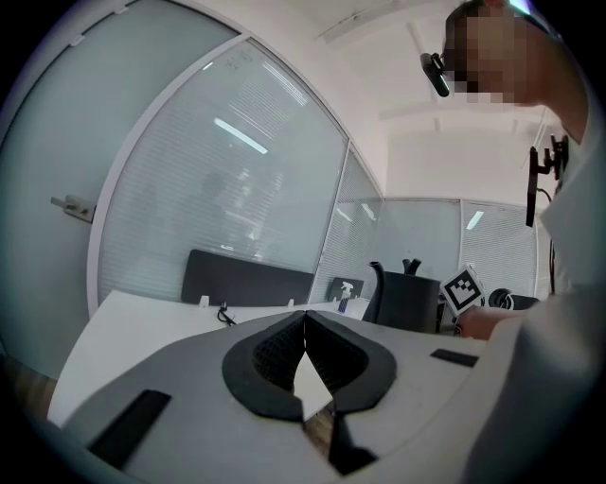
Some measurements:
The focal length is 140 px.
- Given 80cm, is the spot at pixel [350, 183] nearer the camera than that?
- no
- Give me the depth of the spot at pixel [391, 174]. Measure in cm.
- approximately 211.9cm
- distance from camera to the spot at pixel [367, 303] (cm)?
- approximately 157.5cm
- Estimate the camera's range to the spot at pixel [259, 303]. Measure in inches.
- approximately 30.0in
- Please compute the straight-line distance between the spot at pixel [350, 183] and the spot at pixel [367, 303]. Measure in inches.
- approximately 55.1in
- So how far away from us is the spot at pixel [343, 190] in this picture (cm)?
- approximately 126.9cm
